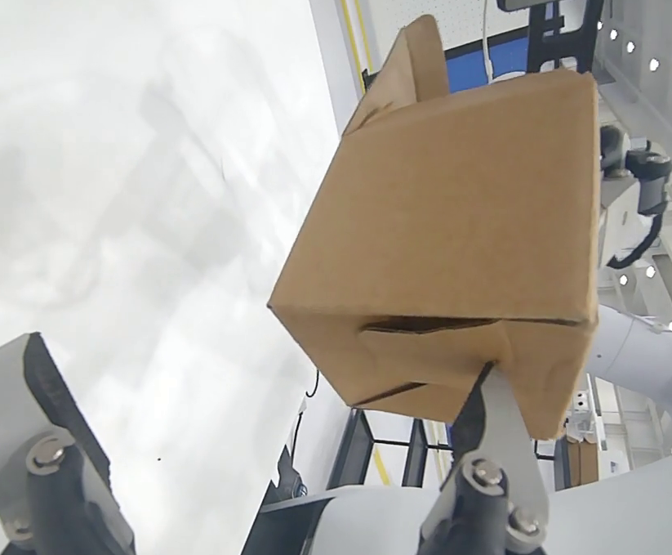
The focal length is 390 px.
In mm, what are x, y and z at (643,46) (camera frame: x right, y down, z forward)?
(4116, -3086, 6005)

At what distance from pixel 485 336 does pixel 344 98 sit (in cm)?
280.5

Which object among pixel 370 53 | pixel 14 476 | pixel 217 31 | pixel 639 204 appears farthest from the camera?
pixel 370 53

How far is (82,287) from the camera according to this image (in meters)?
0.22

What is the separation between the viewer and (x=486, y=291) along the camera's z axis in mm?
102

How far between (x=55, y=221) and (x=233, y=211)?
187mm

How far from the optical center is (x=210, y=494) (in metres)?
0.31

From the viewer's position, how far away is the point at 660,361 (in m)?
0.49

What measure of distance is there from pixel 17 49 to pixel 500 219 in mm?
250

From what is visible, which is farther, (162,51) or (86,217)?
(162,51)

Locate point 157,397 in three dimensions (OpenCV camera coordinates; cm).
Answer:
(-13.1, 8.7, 26.5)

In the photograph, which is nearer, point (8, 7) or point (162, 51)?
point (8, 7)

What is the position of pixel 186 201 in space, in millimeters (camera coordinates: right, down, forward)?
(-121, -63, 318)

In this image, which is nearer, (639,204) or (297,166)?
(639,204)

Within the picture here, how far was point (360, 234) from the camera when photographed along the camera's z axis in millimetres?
129

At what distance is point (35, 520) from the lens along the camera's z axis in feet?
0.18

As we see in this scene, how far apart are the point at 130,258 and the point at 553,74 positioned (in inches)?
9.54

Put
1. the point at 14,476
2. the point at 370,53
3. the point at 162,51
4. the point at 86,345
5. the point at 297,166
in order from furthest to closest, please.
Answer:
the point at 370,53
the point at 297,166
the point at 162,51
the point at 86,345
the point at 14,476

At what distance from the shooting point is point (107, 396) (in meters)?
0.22

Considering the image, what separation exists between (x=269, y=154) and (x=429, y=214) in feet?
1.21

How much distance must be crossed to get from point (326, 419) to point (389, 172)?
6.430 feet

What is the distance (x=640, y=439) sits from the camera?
395.7 cm

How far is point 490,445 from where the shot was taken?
9.3 centimetres
